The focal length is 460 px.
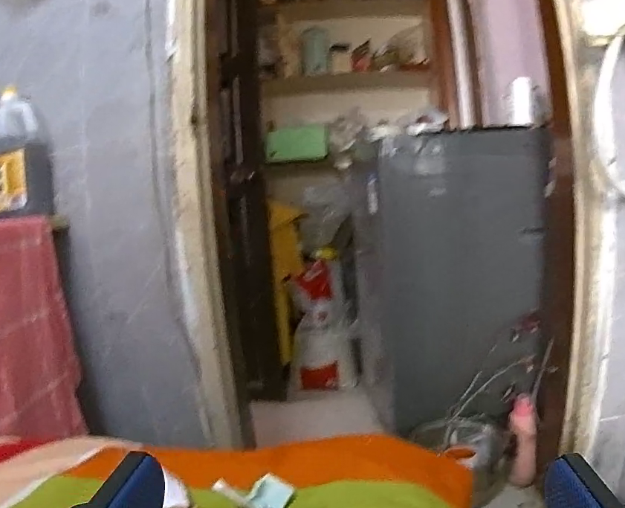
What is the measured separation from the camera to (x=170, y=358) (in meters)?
0.749

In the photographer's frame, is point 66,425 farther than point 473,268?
No

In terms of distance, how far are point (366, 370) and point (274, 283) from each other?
441mm

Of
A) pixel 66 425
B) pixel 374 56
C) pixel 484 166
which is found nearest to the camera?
pixel 66 425

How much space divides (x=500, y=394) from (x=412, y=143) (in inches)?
26.24

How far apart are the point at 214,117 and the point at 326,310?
3.171 feet

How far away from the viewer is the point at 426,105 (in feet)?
6.519

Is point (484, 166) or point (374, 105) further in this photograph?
point (374, 105)

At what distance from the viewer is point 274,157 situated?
1.813 metres

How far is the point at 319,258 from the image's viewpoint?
171.0 cm

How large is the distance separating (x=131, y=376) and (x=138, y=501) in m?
0.742

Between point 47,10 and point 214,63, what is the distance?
14.35 inches

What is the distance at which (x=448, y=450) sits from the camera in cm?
95.1

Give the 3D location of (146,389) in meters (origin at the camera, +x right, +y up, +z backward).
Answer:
(-0.302, -0.232, -0.753)

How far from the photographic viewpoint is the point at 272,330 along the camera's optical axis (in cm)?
158.4

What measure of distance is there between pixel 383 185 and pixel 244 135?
2.139 ft

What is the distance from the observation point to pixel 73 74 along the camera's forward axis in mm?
691

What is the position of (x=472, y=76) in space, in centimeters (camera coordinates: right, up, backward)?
(64.7, 76.8, -174.1)

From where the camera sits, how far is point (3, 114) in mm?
640

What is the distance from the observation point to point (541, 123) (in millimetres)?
1082

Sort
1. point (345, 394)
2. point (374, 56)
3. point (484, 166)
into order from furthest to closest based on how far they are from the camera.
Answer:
point (374, 56) → point (345, 394) → point (484, 166)

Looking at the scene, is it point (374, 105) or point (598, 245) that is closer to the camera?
point (598, 245)

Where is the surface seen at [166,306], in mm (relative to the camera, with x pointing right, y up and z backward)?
(-247, -83, -740)
